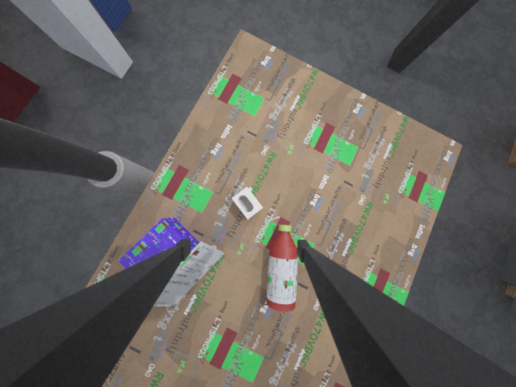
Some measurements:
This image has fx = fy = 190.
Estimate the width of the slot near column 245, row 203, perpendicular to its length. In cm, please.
2 centimetres
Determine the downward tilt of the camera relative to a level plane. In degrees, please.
82°
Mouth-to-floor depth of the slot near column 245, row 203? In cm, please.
4 centimetres
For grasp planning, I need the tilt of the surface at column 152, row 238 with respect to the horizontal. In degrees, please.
0°
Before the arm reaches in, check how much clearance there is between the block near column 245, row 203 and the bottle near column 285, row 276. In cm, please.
6 centimetres
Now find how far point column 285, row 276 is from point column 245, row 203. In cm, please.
19 centimetres
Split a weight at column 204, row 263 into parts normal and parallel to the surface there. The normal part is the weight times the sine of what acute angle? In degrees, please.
34°
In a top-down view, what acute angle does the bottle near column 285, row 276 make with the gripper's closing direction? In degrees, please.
86°
